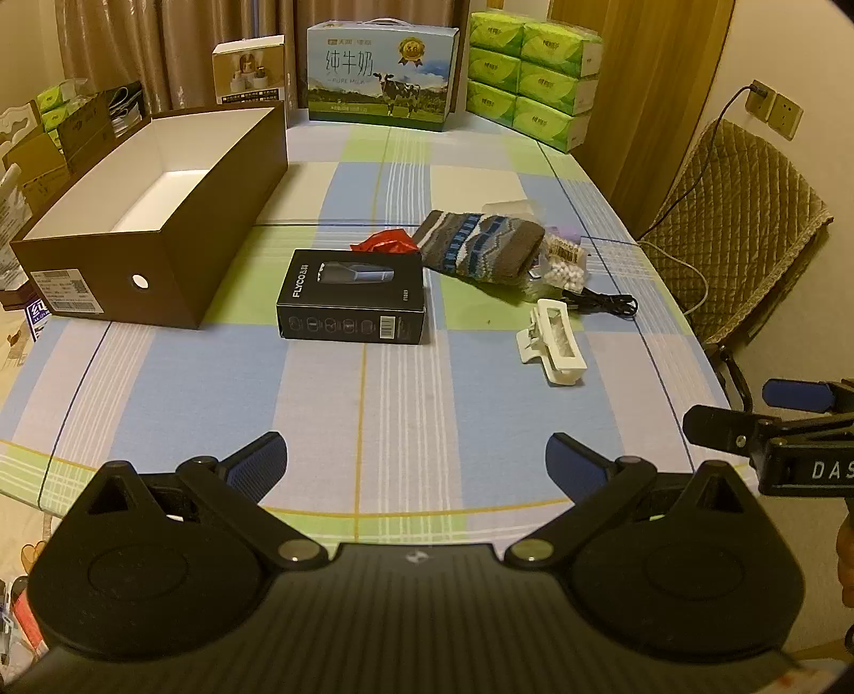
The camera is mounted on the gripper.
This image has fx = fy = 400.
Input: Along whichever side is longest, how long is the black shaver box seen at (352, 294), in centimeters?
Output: Around 12.6 centimeters.
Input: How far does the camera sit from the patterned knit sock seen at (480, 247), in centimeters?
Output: Around 40.0 centimeters.
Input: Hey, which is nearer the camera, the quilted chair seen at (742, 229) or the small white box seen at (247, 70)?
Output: The small white box.
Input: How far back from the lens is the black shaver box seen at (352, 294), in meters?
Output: Around 0.332 meters.
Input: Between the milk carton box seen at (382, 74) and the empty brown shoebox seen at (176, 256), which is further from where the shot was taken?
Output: The milk carton box.
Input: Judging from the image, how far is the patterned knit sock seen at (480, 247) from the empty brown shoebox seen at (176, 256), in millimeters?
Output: Around 293 millimeters.
